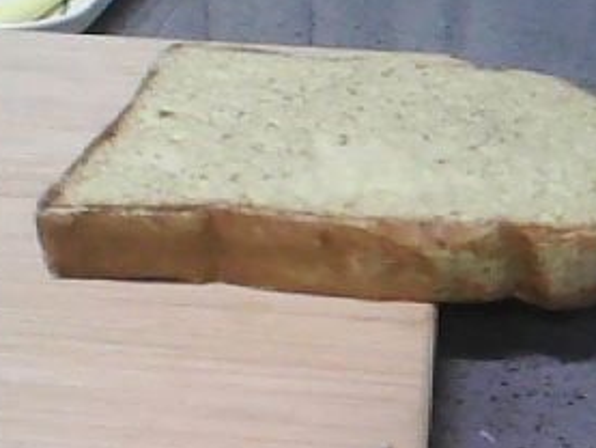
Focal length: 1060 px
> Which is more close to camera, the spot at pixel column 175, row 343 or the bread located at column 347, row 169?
The spot at pixel column 175, row 343
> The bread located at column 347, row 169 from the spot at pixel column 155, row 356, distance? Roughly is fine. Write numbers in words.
Seven centimetres
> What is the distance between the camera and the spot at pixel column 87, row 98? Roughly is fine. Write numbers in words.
Thirty-five centimetres
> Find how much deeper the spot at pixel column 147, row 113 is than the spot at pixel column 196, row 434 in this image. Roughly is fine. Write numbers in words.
Ten centimetres
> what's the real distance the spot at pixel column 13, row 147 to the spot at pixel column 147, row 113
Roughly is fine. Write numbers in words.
Five centimetres
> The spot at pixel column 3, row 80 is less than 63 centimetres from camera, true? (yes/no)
Yes
